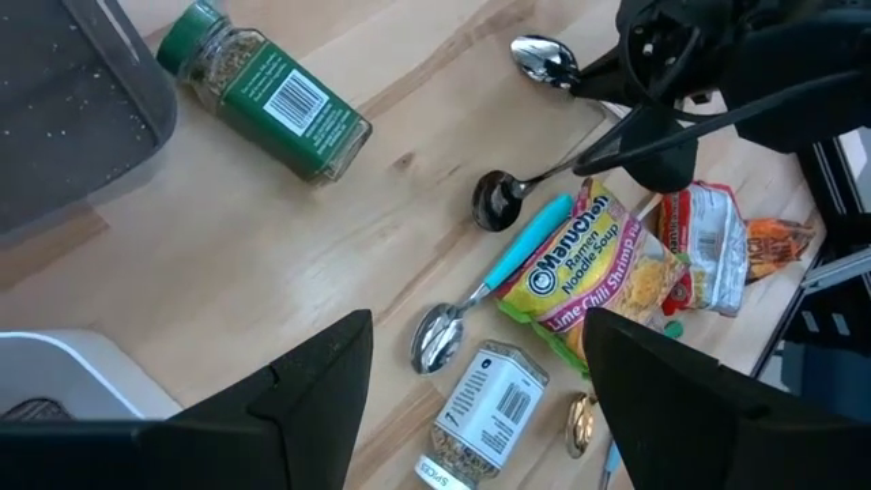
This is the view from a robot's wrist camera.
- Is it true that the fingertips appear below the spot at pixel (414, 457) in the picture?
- No
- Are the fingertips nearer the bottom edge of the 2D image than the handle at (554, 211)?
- Yes
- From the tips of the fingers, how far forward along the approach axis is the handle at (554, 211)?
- 10 inches
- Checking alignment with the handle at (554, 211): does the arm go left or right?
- Right
